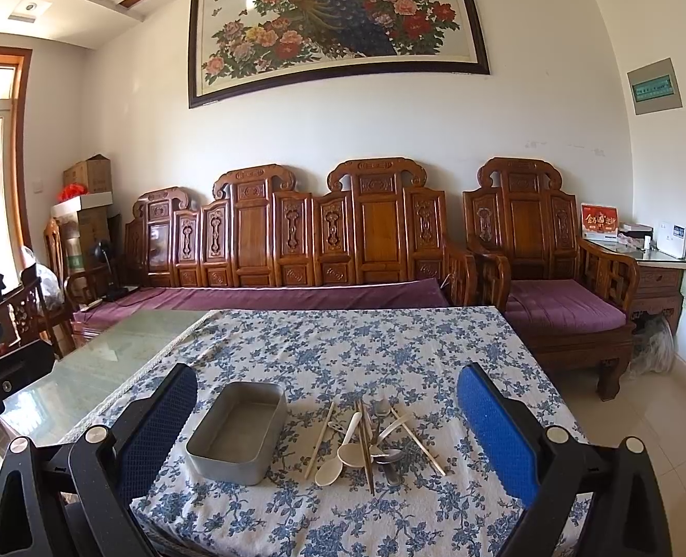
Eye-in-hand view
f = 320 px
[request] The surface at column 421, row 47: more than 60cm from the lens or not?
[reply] yep
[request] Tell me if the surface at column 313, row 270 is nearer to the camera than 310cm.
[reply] yep
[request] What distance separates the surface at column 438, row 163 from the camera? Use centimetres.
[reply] 158.5cm
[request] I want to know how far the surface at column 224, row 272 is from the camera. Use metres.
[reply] 1.791m
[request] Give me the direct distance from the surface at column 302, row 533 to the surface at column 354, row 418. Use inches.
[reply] 8.7in
